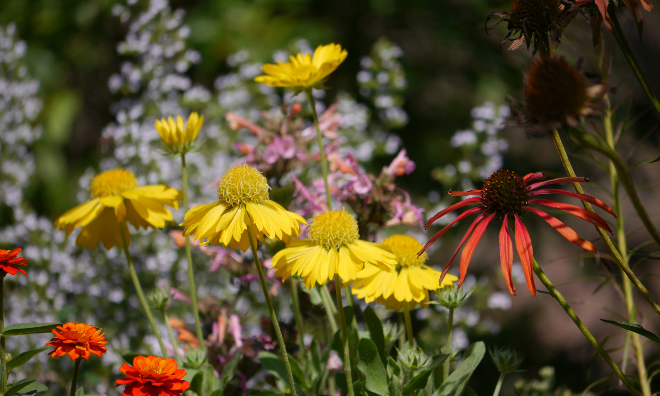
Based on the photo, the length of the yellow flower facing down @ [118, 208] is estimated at 7.7 cm.
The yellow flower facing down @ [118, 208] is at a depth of 33.6 cm.
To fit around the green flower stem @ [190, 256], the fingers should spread 0.3 cm.
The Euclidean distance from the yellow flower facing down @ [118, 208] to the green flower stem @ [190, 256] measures 4.9 cm.
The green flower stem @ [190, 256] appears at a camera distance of 34.1 cm.
